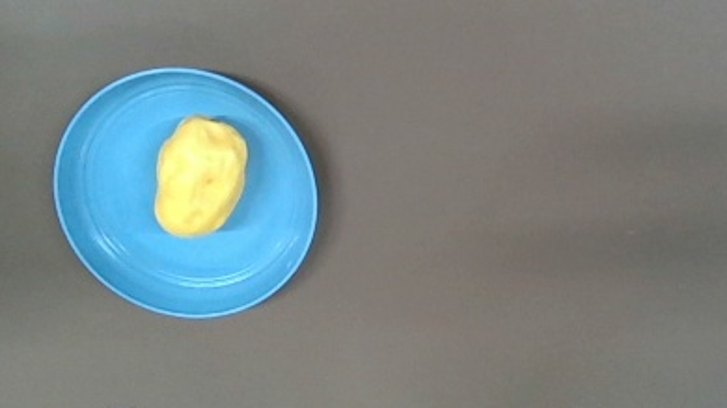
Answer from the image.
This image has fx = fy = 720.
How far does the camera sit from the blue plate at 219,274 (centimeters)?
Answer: 57.4 cm.
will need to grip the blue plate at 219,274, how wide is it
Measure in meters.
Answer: 0.198 m.
